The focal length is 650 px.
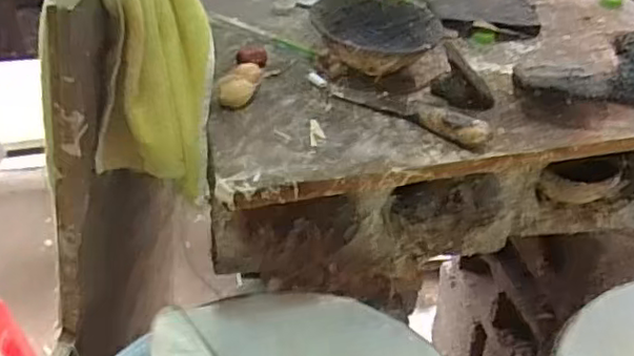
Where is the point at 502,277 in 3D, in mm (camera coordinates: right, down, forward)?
(330, 179, 1143)

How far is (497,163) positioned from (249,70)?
0.27m

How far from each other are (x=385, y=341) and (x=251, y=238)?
0.718 feet

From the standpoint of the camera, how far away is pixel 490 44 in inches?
31.40

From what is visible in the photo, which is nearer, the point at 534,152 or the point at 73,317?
the point at 534,152

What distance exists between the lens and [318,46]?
772 mm

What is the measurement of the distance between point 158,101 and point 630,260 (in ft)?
2.17

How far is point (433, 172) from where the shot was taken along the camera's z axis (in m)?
0.63

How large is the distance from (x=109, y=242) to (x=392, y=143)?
14.51 inches

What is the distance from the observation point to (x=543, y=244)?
3.206ft

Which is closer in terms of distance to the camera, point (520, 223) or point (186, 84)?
point (186, 84)

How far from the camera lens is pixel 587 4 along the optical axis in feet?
2.98

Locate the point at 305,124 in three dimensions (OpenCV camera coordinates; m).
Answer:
(-0.011, -0.054, 0.662)

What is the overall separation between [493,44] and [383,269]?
1.026 feet

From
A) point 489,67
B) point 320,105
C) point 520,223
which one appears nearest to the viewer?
point 320,105

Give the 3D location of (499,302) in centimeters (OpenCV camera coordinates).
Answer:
(33.9, 23.2, 118.9)

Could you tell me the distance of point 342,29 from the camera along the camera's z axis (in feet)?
2.53

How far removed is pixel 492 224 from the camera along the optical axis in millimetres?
801

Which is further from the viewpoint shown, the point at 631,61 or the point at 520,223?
the point at 520,223

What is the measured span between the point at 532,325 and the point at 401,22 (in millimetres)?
575

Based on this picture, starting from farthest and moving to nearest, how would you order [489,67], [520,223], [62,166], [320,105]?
[520,223]
[489,67]
[320,105]
[62,166]

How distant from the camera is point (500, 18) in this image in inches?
31.68

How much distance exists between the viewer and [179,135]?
65.7 cm
